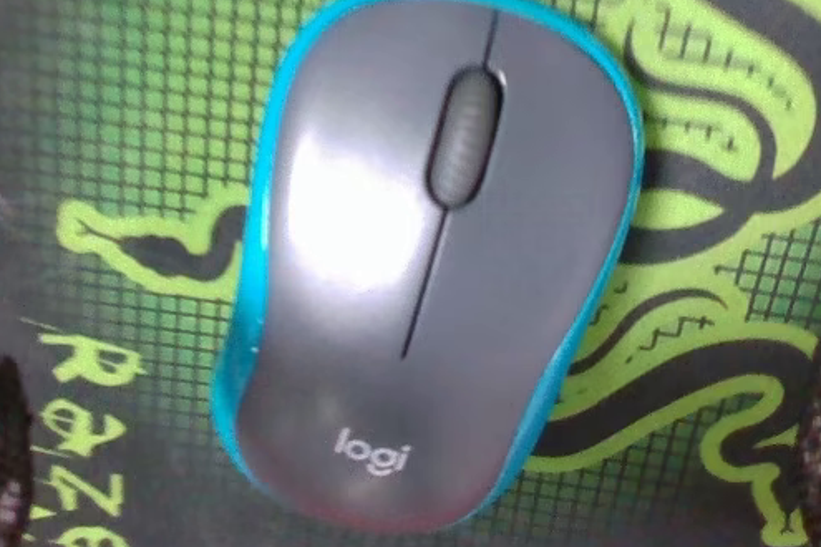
The approach-axis offset between the TCP and the mouse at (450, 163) is 0.034 m.
The side offset from the fingertips to the mouse works out to 0.009 m to the right.
